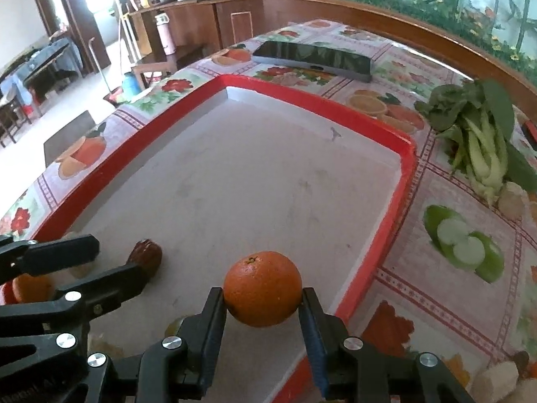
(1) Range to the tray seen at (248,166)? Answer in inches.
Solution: 7.7 inches
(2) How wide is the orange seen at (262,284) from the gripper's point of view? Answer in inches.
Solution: 1.4 inches
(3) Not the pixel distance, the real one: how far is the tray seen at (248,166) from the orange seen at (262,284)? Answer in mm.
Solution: 116 millimeters
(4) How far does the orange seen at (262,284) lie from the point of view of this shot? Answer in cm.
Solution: 10.4 centimeters
